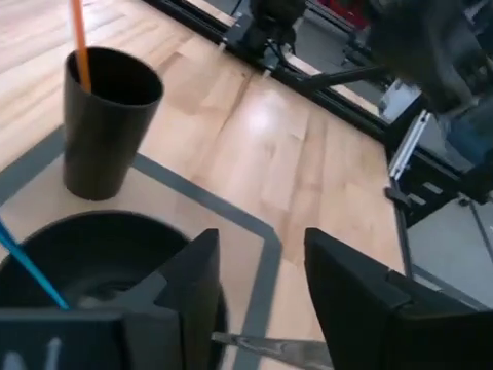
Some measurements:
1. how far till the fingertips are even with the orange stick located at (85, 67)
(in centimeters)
Still 18.7 cm.
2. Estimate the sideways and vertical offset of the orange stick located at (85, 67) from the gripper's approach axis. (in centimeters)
Shift 13.0 cm left and 5.6 cm up.
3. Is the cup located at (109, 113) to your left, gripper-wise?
Yes.
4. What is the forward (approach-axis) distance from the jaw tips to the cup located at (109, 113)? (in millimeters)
The cup located at (109, 113): 154 mm.
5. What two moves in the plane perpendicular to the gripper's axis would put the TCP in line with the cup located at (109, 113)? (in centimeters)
The gripper should go 10.3 cm left and 2.3 cm up.
